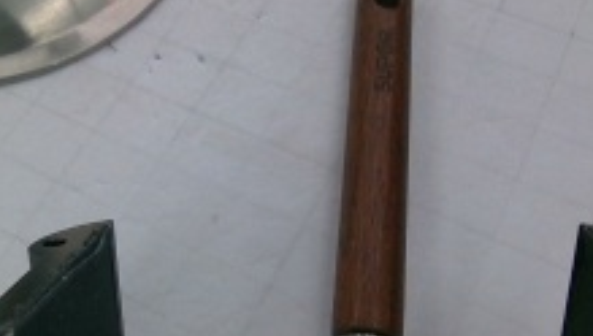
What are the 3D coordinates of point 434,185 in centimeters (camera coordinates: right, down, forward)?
(3.9, 0.5, 16.8)

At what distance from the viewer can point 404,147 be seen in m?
0.163

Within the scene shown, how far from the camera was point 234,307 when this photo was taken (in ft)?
0.495

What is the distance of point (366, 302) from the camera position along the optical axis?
0.137m

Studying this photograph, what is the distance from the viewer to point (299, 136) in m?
0.177

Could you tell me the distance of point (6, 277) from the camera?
156 mm

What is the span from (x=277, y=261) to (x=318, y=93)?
2.22 inches

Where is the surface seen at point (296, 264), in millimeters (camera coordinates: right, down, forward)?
(0, 26, 157)

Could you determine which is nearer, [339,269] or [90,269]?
[90,269]

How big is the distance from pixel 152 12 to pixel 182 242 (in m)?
0.086

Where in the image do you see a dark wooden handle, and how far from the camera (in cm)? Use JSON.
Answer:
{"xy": [375, 147], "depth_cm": 15.9}

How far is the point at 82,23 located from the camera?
0.197 metres

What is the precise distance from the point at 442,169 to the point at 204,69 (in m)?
0.080

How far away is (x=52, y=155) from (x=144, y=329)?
0.062m

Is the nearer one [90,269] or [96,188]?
[90,269]

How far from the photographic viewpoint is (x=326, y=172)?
0.560ft

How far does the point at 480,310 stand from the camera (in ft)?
0.490

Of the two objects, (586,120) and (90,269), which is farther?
(586,120)
